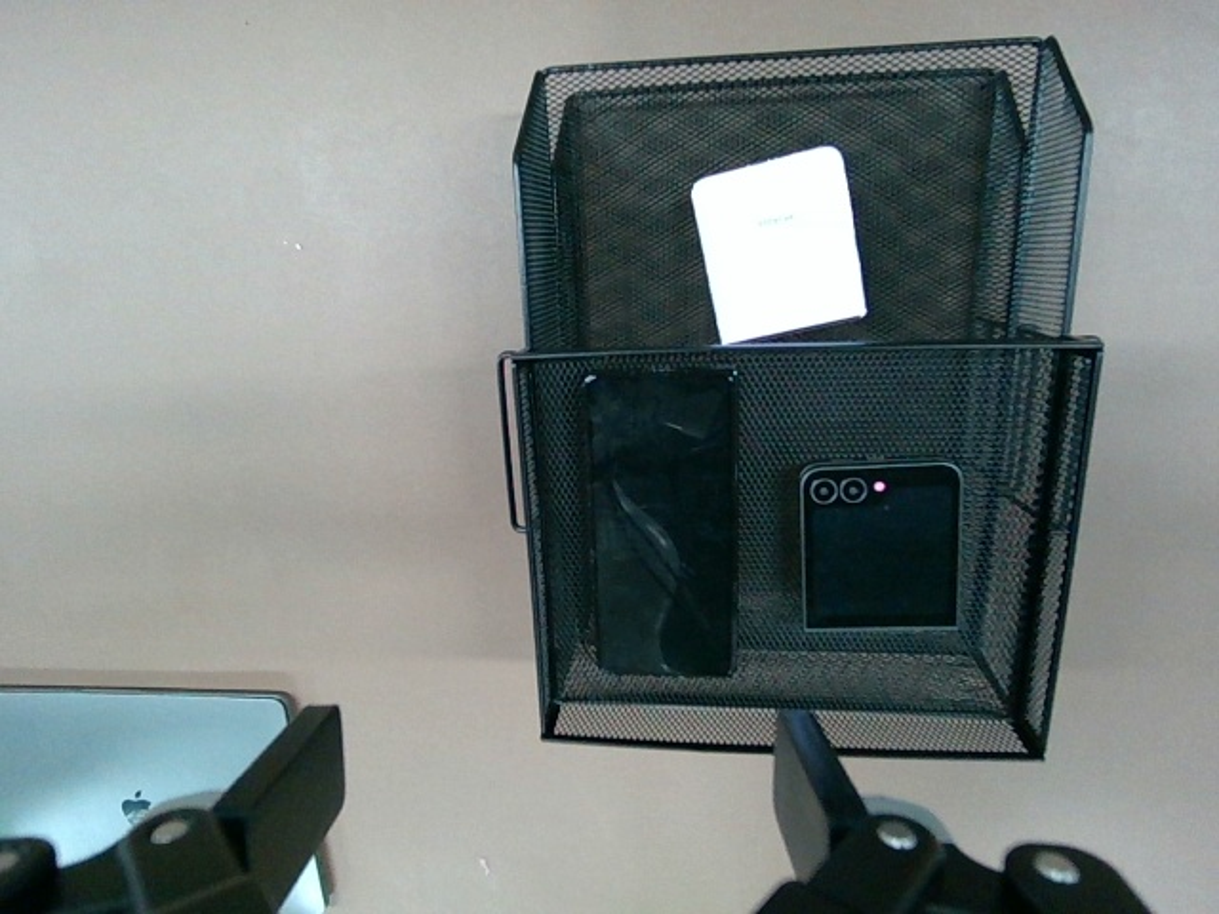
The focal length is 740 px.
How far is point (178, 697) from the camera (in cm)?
58.6
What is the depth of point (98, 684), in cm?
59.8
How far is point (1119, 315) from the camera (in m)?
0.43
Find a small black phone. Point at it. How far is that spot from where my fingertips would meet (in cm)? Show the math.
Where the fingertips would meet: at (565, 728), depth ≈ 16.4 cm
Small black phone: at (882, 522), depth ≈ 33.7 cm
Forward = object depth - fingertip depth = 33.7 - 16.4 = 17.3 cm
Right of the fingertips ≈ 13.4 cm
Down from the fingertips ≈ -3.1 cm
Total distance = sqrt(forward^2 + right^2 + down^2) = sqrt(17.3^2 + 13.4^2 + (-3.1)^2) = 22.1 cm
